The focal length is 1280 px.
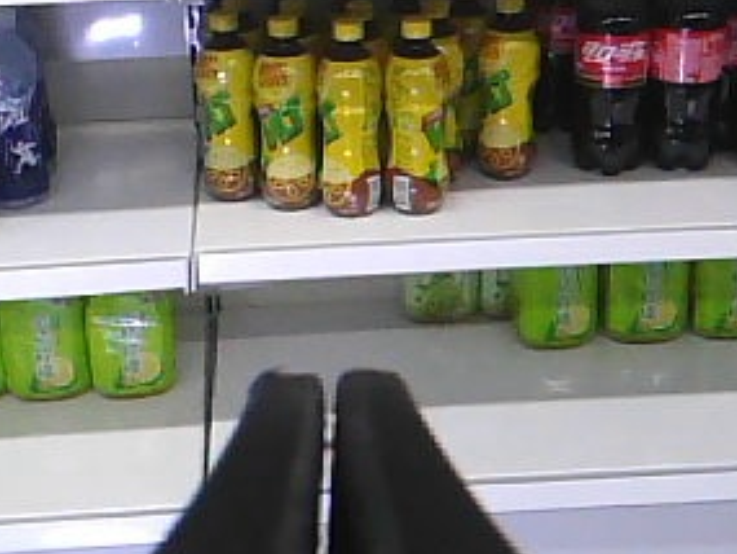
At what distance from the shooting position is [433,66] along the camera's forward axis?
1267mm

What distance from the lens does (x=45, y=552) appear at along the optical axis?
1359 mm

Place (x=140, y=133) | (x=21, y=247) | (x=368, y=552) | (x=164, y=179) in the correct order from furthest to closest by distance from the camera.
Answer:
(x=140, y=133) → (x=164, y=179) → (x=21, y=247) → (x=368, y=552)

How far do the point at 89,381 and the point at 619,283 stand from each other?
0.64 meters

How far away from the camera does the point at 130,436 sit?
144.7cm

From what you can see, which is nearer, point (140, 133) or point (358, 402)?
point (358, 402)

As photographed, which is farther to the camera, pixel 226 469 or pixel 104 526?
pixel 104 526

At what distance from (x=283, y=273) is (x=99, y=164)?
0.33 m

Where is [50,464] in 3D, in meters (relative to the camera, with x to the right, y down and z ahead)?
(-0.345, 0.202, 1.406)

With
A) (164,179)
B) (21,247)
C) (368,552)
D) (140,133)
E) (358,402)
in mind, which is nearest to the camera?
(368,552)

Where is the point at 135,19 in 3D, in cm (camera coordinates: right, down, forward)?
(-28.1, -30.9, 151.1)

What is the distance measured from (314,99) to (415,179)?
13.3 centimetres

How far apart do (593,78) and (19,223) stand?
632 mm

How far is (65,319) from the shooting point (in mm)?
1452

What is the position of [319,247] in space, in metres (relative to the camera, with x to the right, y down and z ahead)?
(-0.050, -0.030, 1.284)

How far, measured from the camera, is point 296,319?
163.9cm

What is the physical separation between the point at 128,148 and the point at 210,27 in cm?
26.1

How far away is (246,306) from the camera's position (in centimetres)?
166.0

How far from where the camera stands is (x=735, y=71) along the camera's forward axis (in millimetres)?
1400

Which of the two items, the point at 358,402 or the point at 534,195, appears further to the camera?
the point at 534,195

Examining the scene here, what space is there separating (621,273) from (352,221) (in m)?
0.38

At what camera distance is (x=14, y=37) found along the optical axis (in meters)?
1.32

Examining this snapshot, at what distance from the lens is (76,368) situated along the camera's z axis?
4.919 ft
